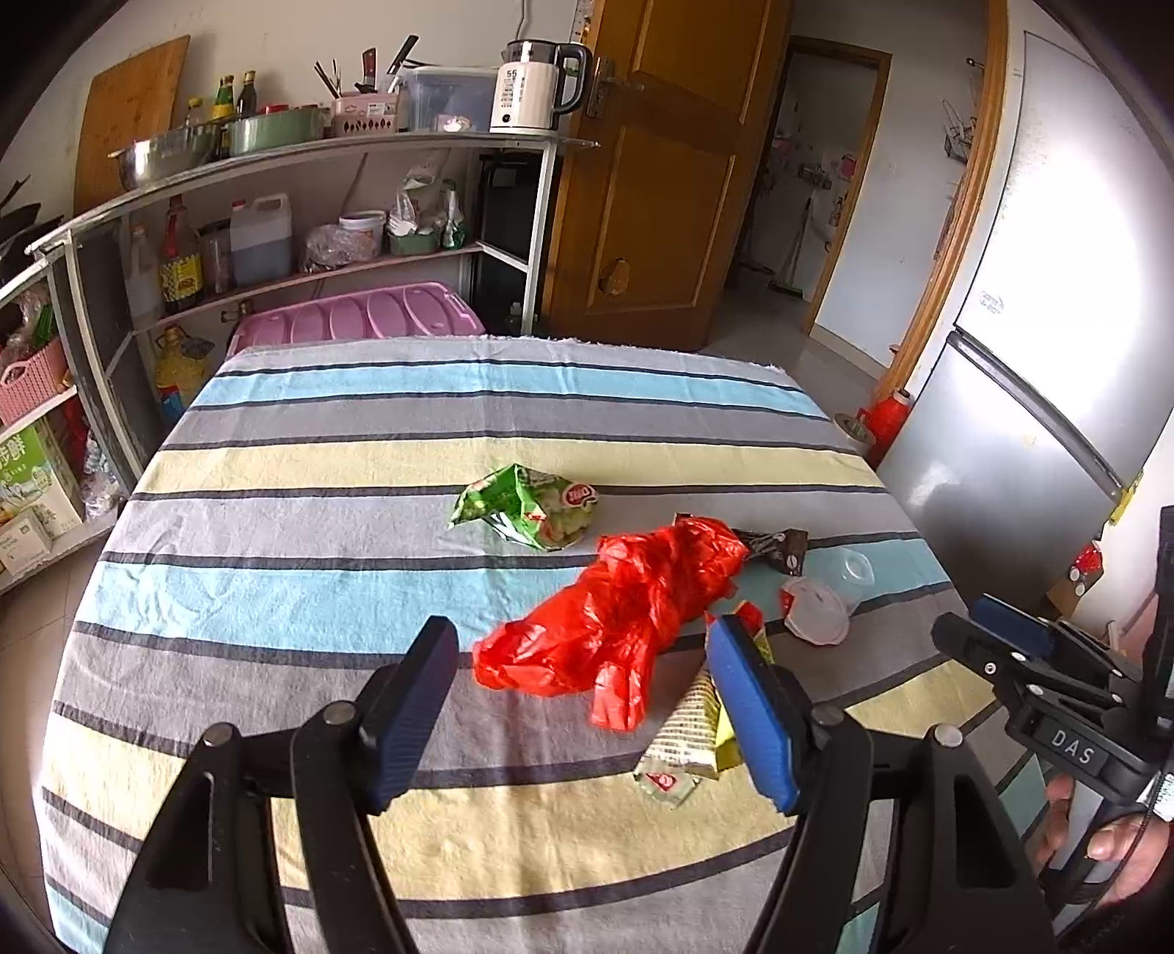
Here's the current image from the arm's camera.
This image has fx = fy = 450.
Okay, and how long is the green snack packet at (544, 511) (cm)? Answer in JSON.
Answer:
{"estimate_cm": 6.3}
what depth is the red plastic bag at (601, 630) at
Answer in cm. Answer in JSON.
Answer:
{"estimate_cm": 15.7}
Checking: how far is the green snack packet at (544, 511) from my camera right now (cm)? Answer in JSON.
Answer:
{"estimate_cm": 19.7}
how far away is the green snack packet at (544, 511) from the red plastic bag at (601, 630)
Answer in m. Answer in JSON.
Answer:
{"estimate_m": 0.062}
